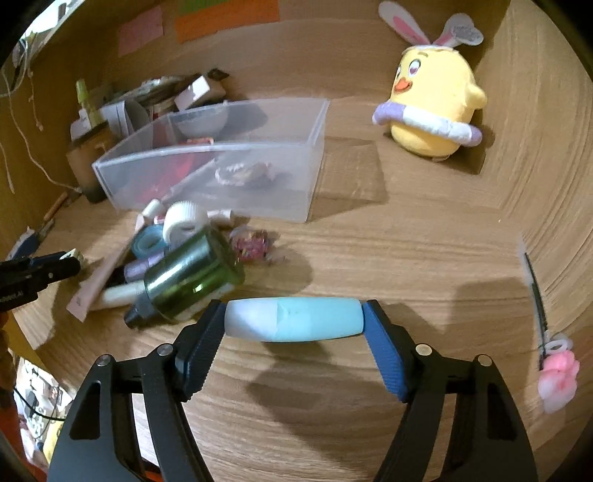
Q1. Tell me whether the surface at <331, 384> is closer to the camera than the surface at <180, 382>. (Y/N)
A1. N

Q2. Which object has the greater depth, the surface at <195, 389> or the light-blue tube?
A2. the light-blue tube

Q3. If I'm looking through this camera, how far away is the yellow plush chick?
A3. 19.8 cm

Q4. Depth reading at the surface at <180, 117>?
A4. 28.2 cm

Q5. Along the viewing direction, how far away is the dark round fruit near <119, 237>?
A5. The camera can't see the dark round fruit from here.

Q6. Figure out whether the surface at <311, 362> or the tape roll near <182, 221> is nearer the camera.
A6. the surface at <311, 362>

